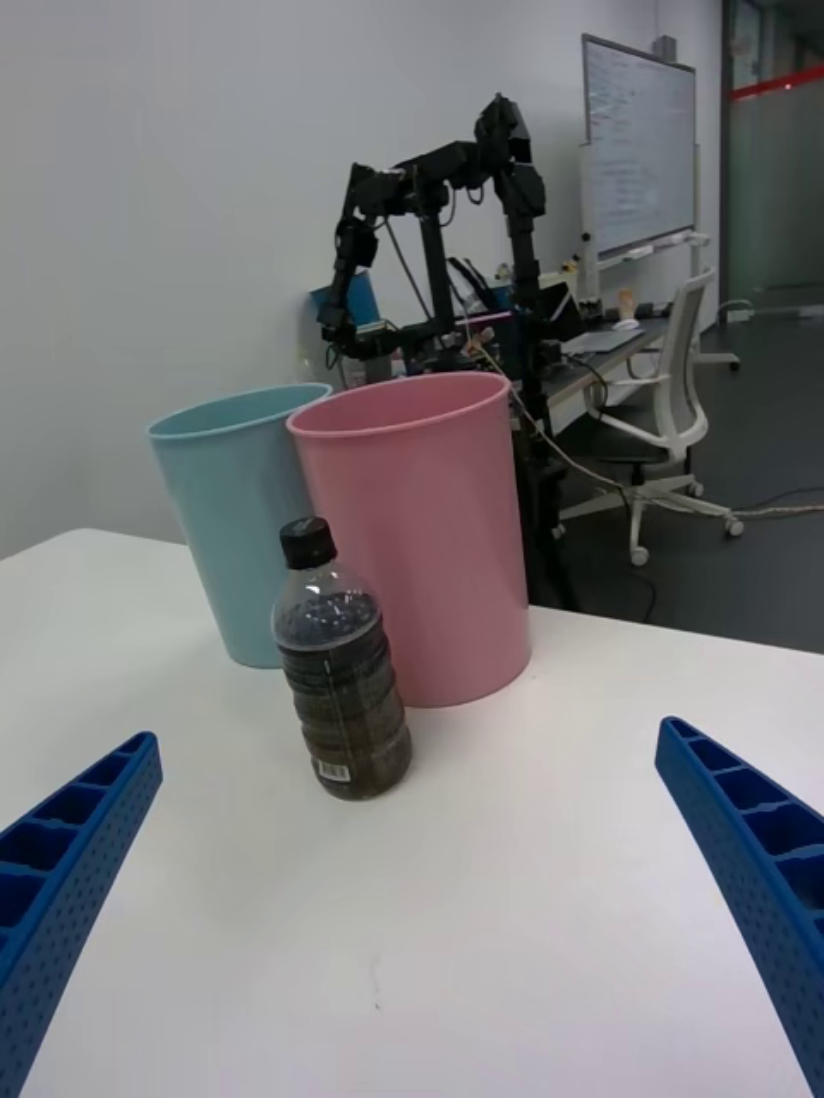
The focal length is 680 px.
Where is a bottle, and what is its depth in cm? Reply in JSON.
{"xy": [333, 645], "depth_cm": 39.3}
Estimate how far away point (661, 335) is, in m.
2.47
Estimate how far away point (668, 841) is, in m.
0.37
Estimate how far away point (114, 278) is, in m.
1.64
